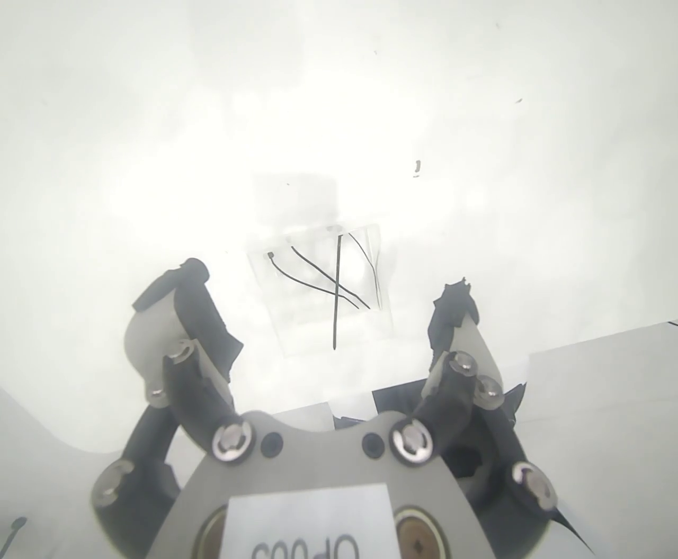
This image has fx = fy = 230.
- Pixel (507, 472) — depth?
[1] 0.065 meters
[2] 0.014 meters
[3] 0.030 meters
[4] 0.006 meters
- [1]
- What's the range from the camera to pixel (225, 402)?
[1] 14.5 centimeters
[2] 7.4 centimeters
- [2]
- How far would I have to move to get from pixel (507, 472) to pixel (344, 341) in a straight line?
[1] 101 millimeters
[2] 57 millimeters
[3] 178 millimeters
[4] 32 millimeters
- [3]
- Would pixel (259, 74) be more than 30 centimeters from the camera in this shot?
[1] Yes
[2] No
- [2]
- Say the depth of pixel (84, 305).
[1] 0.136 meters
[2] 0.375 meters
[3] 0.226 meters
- [3]
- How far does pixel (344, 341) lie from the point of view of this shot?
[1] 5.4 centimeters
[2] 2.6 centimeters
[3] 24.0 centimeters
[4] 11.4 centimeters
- [3]
